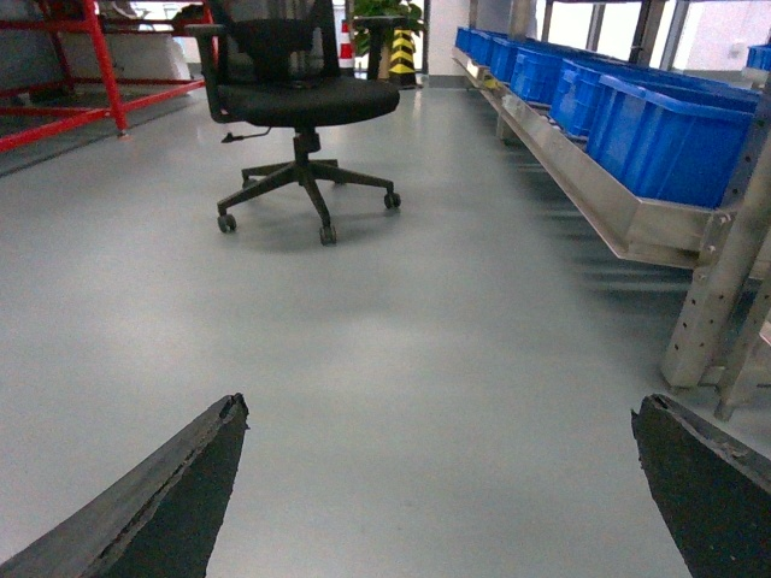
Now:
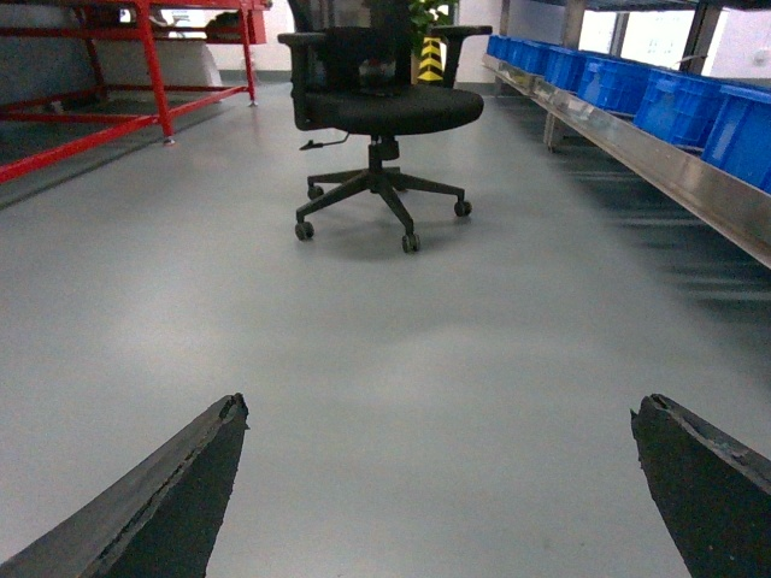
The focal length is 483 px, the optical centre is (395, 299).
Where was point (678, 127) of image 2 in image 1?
[578, 117]
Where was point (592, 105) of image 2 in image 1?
[517, 96]
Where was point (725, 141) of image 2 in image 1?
[603, 131]
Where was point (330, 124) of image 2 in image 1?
[244, 117]
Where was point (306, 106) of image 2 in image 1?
[219, 99]
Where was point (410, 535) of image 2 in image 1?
[233, 519]
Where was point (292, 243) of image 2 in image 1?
[215, 236]
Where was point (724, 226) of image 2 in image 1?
[594, 217]
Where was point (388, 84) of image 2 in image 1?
[316, 77]
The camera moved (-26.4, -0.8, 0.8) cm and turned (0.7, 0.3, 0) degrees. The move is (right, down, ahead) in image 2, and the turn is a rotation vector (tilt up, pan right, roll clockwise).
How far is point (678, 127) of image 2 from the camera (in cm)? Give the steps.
In image 1: (578, 117)
Lens distortion: small
Without the rotation = (578, 117) rotated by (-0.7, -0.3, 0) degrees = (574, 124)
Shift in x = 574 - 678 = -104 px
Pixels from centre = 574 - 395 = 179 px
Depth = (focal length * move right - pixels from centre * move ahead) / shift = (483 * (-26.4) - 179 * 0.8) / (-104) = (-12751.2 - 143.2) / (-104) = -12894.4 / (-104) = 124.0 cm
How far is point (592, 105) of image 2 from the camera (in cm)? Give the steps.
In image 1: (517, 96)
Lens distortion: small
Without the rotation = (517, 96) rotated by (-0.7, -0.3, 0) degrees = (514, 103)
Shift in x = 514 - 592 = -78 px
Pixels from centre = 514 - 395 = 119 px
Depth = (focal length * move right - pixels from centre * move ahead) / shift = (483 * (-26.4) - 119 * 0.8) / (-78) = (-12751.2 - 95.2) / (-78) = -12846.4 / (-78) = 164.7 cm
